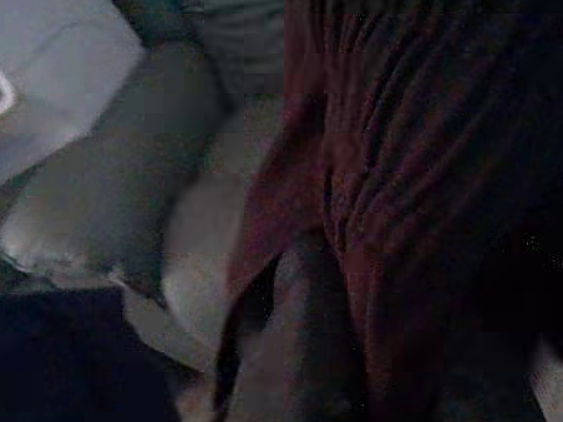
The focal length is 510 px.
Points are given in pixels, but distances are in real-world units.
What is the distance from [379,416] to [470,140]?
0.03 m

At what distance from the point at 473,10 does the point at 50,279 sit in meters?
0.81

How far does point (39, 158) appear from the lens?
0.90m

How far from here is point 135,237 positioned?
741 millimetres

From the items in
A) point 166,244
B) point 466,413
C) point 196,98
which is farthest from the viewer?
point 196,98

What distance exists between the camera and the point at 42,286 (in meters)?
0.80

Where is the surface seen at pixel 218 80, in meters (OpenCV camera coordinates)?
(-0.123, -0.259, 1.030)

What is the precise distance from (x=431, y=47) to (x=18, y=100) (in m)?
0.83

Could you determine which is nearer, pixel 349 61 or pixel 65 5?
pixel 349 61

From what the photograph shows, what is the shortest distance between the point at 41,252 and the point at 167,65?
444 millimetres

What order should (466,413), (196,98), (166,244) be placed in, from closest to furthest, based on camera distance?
(466,413) → (166,244) → (196,98)

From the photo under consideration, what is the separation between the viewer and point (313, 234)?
87 millimetres

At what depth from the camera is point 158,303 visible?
0.76 meters

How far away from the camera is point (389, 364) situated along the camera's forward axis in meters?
0.06

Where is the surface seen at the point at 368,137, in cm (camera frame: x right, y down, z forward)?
(1.1, -0.9, 6.4)

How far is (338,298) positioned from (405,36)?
34 mm

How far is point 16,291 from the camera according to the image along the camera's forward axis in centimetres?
83.0

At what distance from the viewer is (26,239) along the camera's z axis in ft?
2.46

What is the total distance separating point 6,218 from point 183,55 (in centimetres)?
44.6

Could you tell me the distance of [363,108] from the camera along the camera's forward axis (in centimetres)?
6.6

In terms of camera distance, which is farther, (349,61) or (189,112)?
(189,112)

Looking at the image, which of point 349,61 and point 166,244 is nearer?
point 349,61

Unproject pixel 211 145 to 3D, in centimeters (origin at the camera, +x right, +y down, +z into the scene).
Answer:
(-12.8, -12.1, 95.5)
